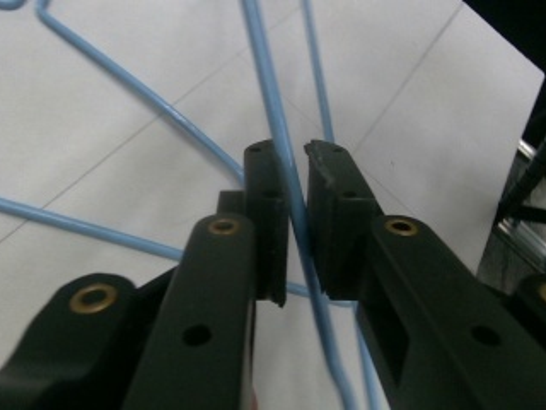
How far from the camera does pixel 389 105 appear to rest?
25.9 cm

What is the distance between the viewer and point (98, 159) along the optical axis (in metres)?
0.17

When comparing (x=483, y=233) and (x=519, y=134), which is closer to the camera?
(x=483, y=233)

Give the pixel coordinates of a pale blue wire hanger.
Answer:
(282, 128)

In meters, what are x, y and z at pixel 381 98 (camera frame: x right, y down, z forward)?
(0.075, -0.074, 0.258)

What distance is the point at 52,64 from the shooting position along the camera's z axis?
0.17m

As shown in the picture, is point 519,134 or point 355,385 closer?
point 355,385

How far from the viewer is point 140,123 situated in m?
0.18

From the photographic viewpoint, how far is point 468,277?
65mm

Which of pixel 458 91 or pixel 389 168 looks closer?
pixel 389 168

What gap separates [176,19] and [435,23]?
23.1 cm

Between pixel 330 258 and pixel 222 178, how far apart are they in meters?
0.11

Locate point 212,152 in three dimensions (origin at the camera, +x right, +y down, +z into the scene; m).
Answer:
(-0.031, -0.027, 0.190)

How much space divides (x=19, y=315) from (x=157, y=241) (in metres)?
0.06

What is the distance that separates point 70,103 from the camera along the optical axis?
0.559 feet

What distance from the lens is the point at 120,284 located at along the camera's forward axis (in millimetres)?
66

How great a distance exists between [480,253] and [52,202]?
0.25m

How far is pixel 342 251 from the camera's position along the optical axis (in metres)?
0.09
